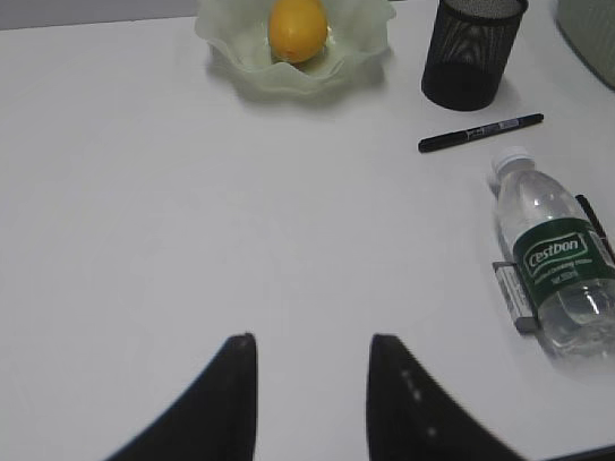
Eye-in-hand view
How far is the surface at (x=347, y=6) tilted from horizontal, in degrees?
60

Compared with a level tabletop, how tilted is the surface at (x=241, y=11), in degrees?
59

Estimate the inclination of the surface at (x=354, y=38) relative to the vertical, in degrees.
34

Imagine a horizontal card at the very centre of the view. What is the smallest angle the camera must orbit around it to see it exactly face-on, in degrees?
41

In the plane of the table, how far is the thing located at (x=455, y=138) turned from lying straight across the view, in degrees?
20

